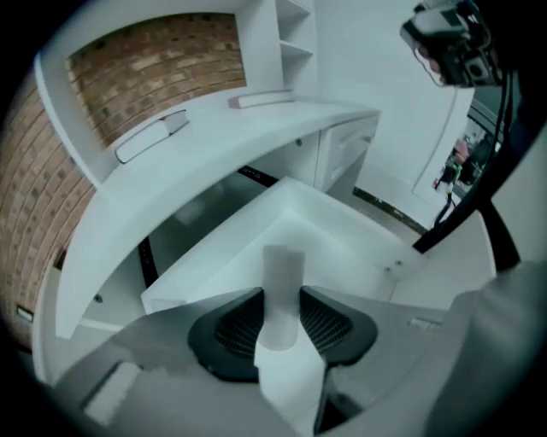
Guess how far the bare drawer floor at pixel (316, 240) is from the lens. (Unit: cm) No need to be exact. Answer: 23
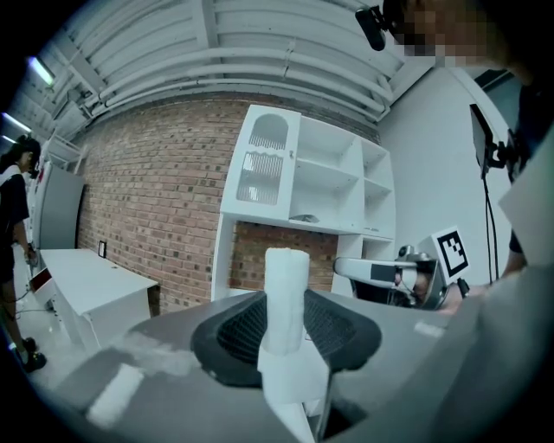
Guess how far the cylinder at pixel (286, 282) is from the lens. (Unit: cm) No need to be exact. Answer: 10
